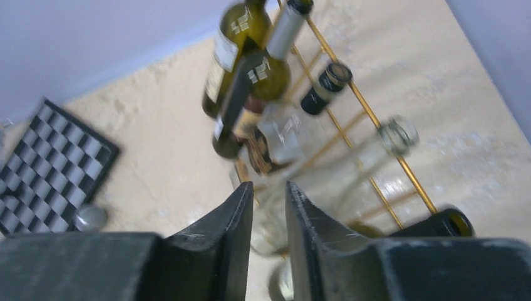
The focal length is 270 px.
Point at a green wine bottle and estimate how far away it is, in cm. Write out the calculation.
Pixel: (270, 74)
Opposite edges: (248, 71), (288, 87)
Size in the image = √((288 - 248)² + (87 - 71)²) = 43 px
True size ≈ 5.4 cm
Distance from the camera = focal length · true size / size in the image = 270 · 5.4 / 43 = 33.9 cm
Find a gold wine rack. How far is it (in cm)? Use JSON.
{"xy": [397, 200], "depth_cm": 41.8}
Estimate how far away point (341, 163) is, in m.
0.261
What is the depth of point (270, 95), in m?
0.352
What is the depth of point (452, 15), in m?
0.464
